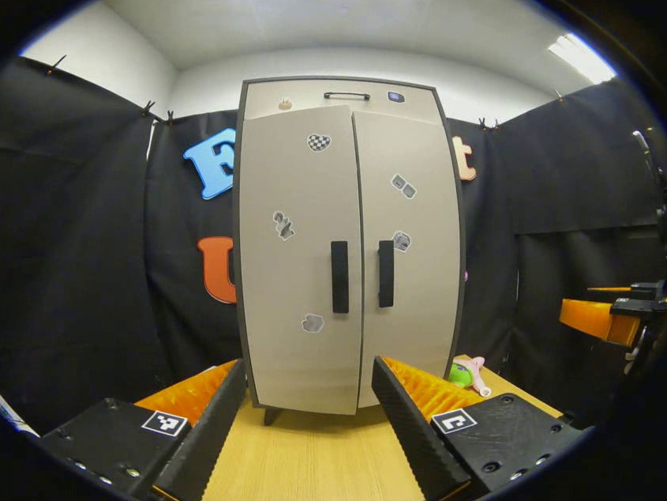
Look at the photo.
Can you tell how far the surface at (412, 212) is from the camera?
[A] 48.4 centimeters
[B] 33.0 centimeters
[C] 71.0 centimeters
[A]
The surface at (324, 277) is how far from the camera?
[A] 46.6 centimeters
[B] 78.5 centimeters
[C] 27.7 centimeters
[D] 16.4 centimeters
[A]
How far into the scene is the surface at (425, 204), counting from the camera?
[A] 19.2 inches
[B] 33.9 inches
[A]
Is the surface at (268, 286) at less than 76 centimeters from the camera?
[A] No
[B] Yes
[B]
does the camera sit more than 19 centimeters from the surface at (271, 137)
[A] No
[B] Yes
[B]
